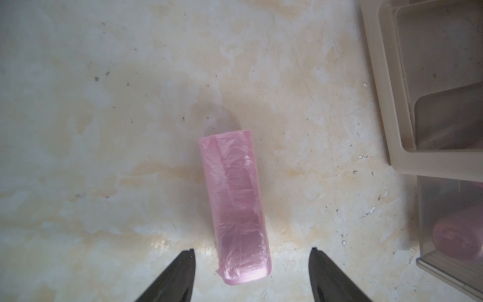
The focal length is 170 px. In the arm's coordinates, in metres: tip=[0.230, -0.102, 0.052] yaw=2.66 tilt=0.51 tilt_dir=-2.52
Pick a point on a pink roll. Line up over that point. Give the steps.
Pink roll: at (227, 149)
Spot straight below the gripper: (241, 243)
Error right in the picture ≈ -0.009 m
Error up in the picture ≈ 0.056 m
Picture right, in the arm's axes = (cos(yaw), sin(yaw)) = (cos(2.66), sin(2.66)) = (-0.886, 0.463)
Picture up, in the arm's axes = (-sin(yaw), cos(yaw)) = (-0.463, -0.886)
Move = error right × picture right + error up × picture up = -0.009 × (-0.886, 0.463) + 0.056 × (-0.463, -0.886) = (-0.018, -0.054) m
Target = tip + move = (0.230, -0.102) + (-0.018, -0.054) = (0.212, -0.156) m
Distance to move = √((-0.018)² + (-0.054)²) = 0.057 m
Lined up before moving (within 0.02 m)? 0.057 ≥ 0.02, so no
